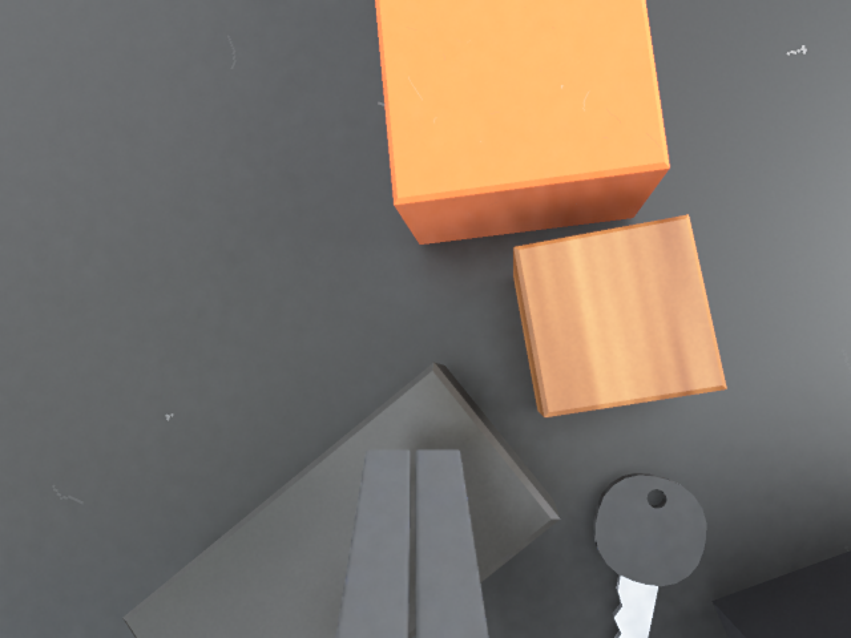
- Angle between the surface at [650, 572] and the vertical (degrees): 90
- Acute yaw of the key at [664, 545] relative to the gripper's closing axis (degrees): 77
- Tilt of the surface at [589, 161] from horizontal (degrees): 0
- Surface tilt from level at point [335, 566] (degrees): 0
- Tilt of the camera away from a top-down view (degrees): 10
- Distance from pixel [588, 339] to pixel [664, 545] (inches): 2
